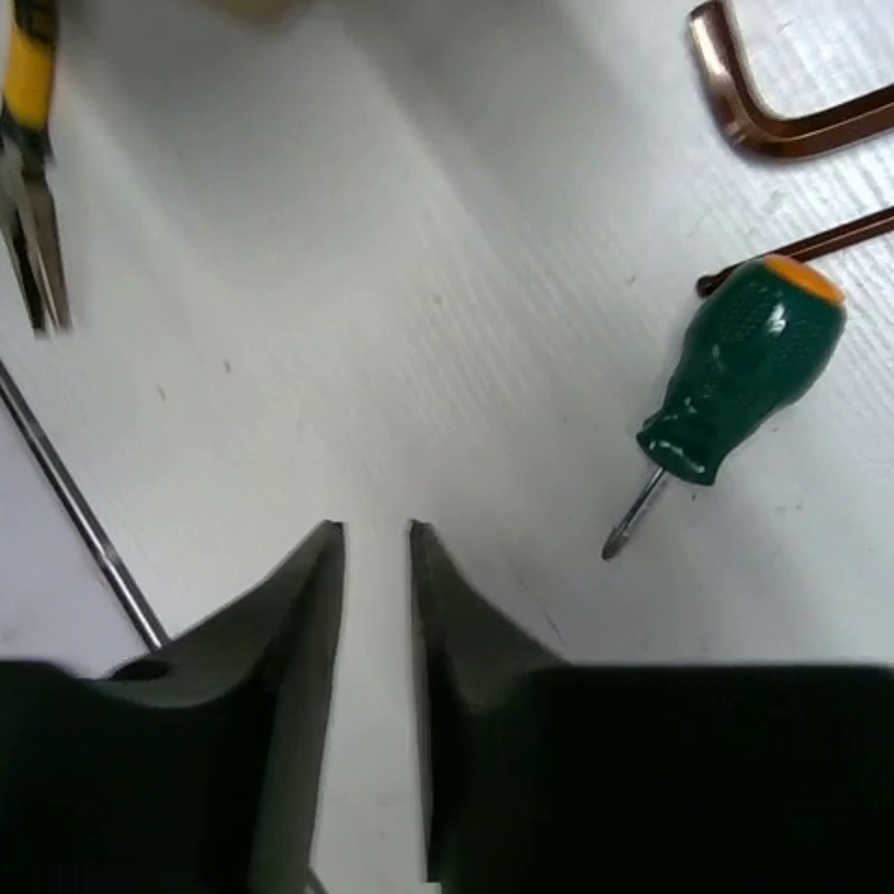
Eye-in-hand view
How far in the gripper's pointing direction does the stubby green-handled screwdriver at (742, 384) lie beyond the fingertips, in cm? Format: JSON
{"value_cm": 4.9}

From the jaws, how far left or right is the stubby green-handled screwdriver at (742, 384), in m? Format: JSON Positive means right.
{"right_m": 0.090}

